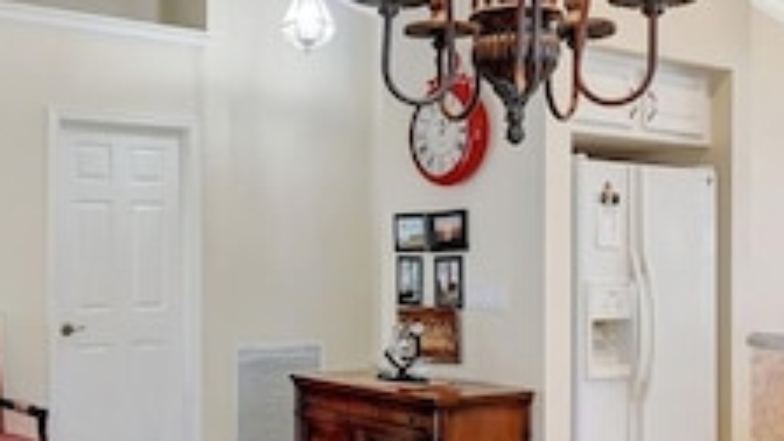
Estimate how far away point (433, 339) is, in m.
4.129
